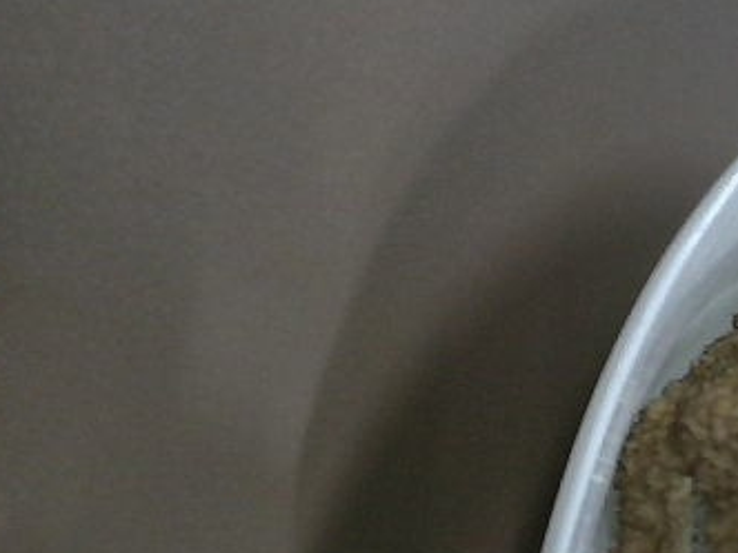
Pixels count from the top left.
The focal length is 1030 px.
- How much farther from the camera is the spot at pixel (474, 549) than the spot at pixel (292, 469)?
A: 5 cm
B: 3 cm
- B: 3 cm
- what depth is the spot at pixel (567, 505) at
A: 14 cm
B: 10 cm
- A: 14 cm
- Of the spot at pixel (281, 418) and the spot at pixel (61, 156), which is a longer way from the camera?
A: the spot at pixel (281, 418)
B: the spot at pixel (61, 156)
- A: the spot at pixel (281, 418)
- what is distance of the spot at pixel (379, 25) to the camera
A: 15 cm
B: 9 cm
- A: 15 cm
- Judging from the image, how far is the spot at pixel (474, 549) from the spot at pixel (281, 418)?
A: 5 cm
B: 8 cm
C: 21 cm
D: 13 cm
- A: 5 cm
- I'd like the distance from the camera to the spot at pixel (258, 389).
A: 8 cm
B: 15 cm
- B: 15 cm
